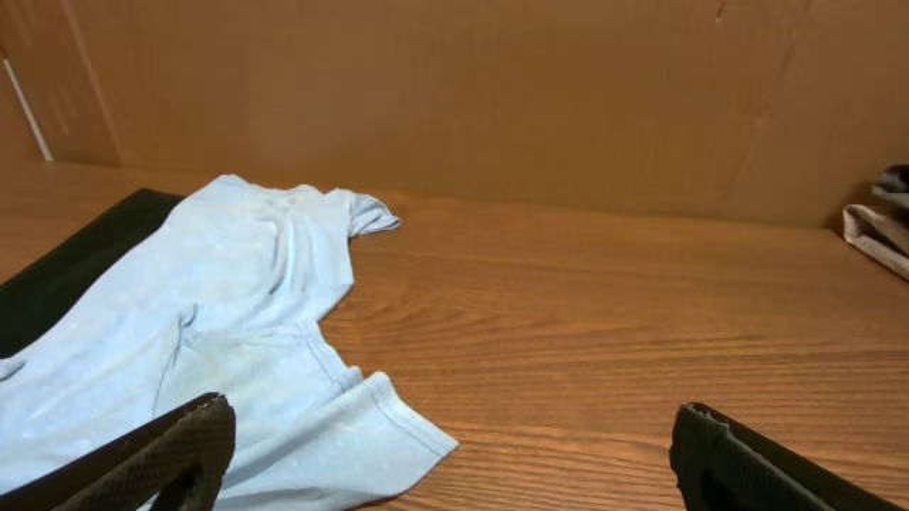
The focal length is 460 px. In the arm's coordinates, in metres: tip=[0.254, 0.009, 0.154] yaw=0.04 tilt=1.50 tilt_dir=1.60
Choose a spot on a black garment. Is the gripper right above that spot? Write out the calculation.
Black garment: at (46, 288)
Where the gripper would land: below the image
Offset right in the image ≈ -0.311 m
Offset up in the image ≈ 0.236 m
Image right, in the arm's axes = (cos(yaw), sin(yaw)) = (cos(0.04), sin(0.04)) = (0.999, 0.040)
Image up, in the arm's axes = (-sin(yaw), cos(yaw)) = (-0.040, 0.999)
Move = offset right × image right + offset up × image up = -0.311 × (0.999, 0.040) + 0.236 × (-0.040, 0.999) = (-0.320, 0.223) m
New position = tip + move = (0.254, 0.009) + (-0.320, 0.223) = (-0.066, 0.232) m
Length of the move = √((-0.320)² + 0.223²) = 0.390 m
Lined up (within 0.02 m)? 0.390 ≥ 0.02, so no
